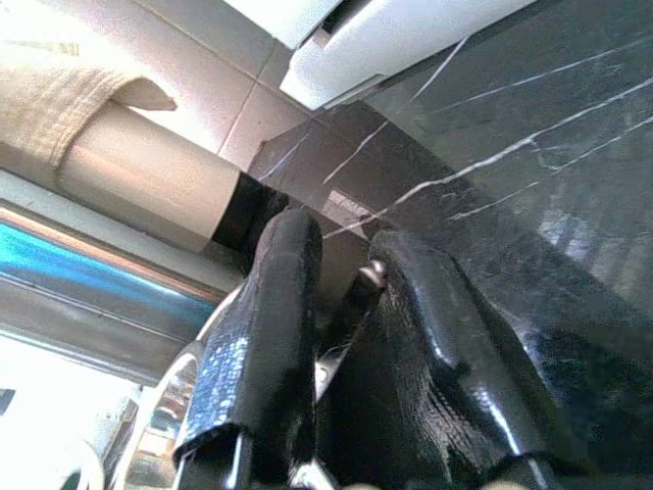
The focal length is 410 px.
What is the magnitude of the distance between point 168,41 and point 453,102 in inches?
16.68

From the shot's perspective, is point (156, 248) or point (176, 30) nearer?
point (156, 248)

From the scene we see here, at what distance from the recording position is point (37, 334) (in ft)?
0.941

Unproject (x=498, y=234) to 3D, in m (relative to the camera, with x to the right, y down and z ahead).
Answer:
(0.056, -0.003, 0.136)

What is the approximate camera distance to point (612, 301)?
0.315ft

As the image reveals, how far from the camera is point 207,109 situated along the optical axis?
51.9 cm

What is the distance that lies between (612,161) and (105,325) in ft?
1.040

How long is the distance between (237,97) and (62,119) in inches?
9.80

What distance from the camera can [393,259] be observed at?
8.3cm

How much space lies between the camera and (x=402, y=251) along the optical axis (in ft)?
0.265

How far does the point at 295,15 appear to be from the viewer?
31.6 centimetres

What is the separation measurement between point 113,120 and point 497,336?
0.365 metres

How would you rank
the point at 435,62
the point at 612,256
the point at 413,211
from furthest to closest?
the point at 435,62 > the point at 413,211 > the point at 612,256

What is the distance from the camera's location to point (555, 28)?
164 mm

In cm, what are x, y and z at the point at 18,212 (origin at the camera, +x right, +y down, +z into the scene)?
(-19.7, -1.9, 25.7)

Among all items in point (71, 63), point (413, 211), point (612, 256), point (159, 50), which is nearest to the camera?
point (612, 256)

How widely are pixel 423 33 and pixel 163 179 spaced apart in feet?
0.800

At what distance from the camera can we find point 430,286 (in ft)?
0.225

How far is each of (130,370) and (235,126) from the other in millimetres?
338

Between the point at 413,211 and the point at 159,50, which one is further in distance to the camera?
the point at 159,50

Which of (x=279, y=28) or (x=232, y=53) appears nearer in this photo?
(x=279, y=28)

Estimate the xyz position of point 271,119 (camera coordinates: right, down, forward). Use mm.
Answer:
(-78, -164, 548)

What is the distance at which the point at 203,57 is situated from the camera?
1.665 feet
